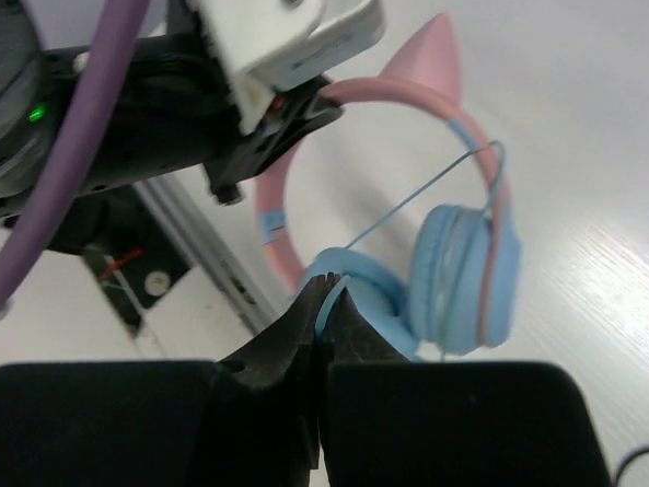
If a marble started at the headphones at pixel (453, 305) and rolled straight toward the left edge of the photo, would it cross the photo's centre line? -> Yes.
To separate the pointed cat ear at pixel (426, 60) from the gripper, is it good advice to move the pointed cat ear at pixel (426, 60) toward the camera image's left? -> No.
